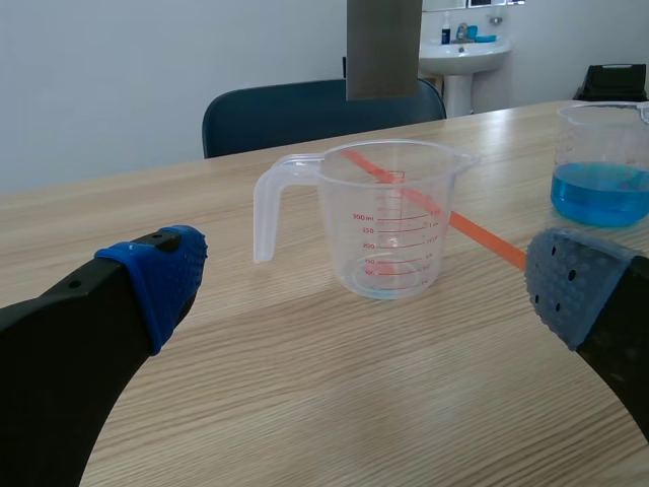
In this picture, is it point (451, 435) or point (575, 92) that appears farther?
point (575, 92)

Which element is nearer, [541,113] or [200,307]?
[200,307]

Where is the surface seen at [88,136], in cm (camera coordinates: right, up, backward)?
(-79.4, 37.9, -131.0)

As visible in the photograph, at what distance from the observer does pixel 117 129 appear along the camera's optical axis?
4.384 feet

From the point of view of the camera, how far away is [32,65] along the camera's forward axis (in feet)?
3.87

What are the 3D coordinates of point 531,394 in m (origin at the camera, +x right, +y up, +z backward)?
(0.099, -0.070, -0.192)

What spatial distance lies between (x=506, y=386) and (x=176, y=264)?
17.2cm

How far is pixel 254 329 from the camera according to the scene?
0.25m

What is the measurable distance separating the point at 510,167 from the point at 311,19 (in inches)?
58.56

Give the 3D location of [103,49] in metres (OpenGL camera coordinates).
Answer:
(-0.700, 0.630, -1.232)

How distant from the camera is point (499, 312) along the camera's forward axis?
0.808 feet

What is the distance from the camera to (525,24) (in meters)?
2.24

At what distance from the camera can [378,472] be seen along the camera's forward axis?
0.536ft

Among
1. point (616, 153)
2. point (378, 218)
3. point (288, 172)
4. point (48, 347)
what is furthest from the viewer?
point (616, 153)

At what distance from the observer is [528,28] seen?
7.373ft

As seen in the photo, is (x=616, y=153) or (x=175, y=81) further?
(x=175, y=81)

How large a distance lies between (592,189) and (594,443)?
221mm

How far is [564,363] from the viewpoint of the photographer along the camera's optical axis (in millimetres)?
207

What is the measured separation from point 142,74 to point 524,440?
1484 mm

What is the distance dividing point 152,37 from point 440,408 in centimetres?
146.8

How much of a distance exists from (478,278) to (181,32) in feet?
4.60

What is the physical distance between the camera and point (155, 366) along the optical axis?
0.23 m

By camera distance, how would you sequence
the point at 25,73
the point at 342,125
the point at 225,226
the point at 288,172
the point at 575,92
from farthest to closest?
1. the point at 575,92
2. the point at 25,73
3. the point at 342,125
4. the point at 225,226
5. the point at 288,172
